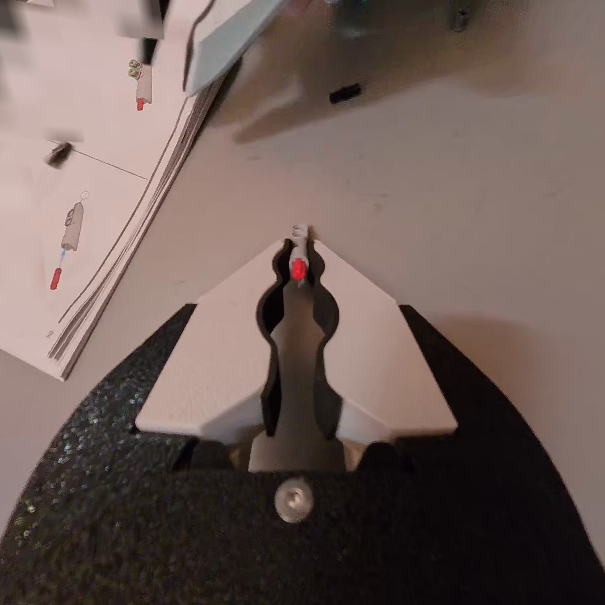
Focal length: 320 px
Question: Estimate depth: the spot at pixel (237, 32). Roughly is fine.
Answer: 11 centimetres

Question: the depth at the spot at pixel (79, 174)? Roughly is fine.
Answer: 17 centimetres

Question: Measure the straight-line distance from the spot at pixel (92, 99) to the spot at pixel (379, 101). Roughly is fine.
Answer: 16 centimetres

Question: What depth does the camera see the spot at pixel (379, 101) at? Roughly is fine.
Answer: 16 centimetres

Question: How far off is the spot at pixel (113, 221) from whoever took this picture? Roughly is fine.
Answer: 16 centimetres

